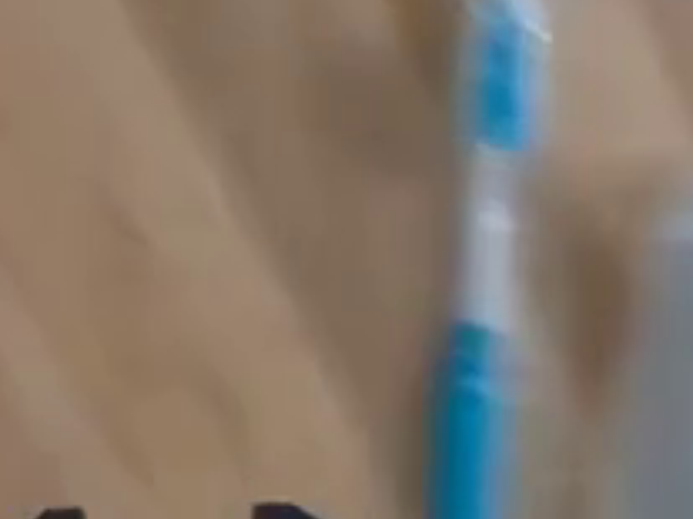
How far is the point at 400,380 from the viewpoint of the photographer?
0.741 feet

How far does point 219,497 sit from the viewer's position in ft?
0.71

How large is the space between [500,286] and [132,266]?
7.2 centimetres

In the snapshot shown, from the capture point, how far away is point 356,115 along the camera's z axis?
0.715ft

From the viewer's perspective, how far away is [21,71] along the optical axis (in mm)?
198

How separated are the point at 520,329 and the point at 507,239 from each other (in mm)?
18

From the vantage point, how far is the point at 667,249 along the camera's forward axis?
236 mm

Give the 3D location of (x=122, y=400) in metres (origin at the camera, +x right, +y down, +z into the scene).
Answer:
(-0.044, 0.028, 0.210)

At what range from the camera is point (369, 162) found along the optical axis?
220mm

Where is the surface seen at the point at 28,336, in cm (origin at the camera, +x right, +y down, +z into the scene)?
(-6.1, 1.5, 20.3)

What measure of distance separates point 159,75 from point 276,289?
0.155 ft

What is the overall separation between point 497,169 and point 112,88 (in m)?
0.08

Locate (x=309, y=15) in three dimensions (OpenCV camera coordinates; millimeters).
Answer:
(-8, -46, 213)

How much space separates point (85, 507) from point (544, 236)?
10.5cm

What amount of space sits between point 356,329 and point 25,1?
0.09 meters

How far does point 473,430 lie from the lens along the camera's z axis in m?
0.22

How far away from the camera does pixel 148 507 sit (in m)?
0.21

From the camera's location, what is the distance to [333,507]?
0.22 m
